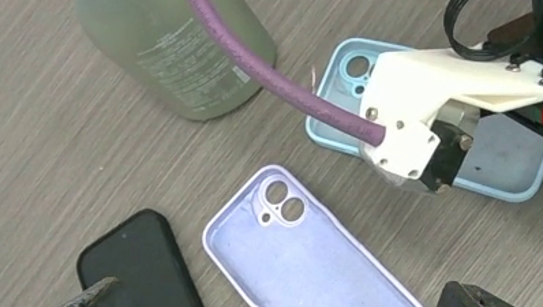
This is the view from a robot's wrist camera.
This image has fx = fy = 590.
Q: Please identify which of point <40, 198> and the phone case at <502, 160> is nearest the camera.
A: the phone case at <502, 160>
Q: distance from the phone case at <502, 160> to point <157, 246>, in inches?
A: My estimate is 9.0 in.
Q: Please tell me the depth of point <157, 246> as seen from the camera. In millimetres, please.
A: Approximately 402 mm.
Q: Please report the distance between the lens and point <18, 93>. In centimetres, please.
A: It's about 52.5 cm away.
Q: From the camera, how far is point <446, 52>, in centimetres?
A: It's 25.0 cm away.
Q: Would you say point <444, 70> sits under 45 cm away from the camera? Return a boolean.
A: true
